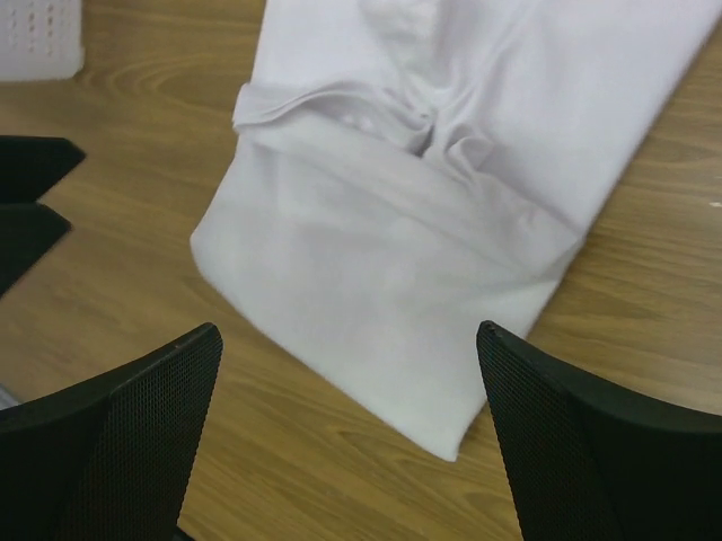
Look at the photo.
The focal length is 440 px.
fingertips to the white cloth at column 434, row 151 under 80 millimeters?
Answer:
No.
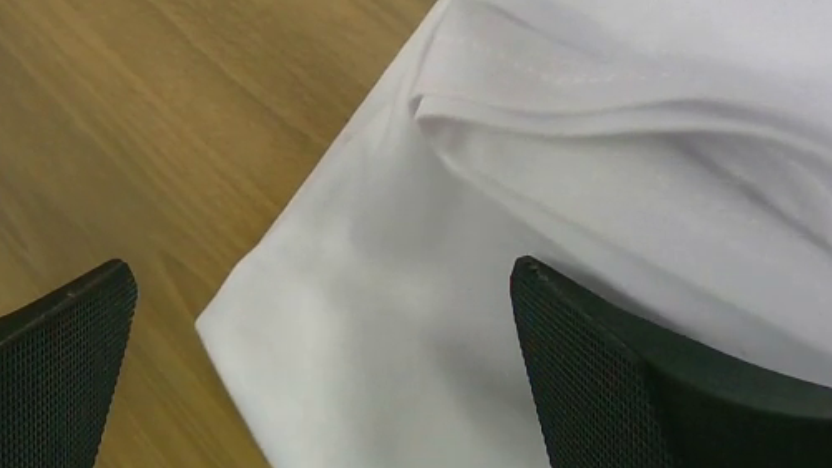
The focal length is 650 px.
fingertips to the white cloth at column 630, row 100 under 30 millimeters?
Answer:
No.
